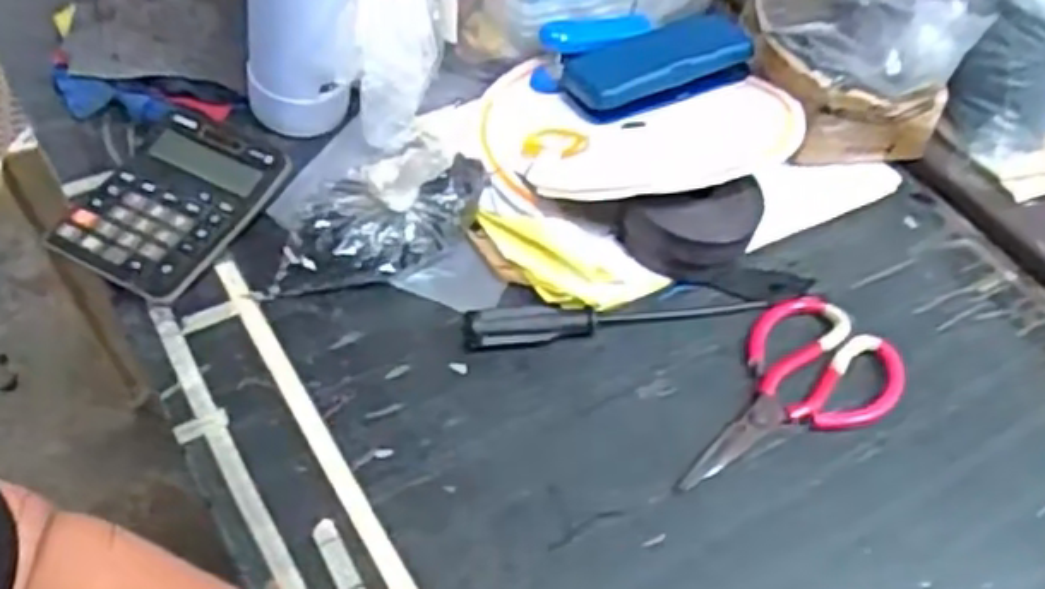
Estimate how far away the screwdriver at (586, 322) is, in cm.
67.6
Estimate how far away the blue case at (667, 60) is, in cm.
78.9
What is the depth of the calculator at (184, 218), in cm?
69.5
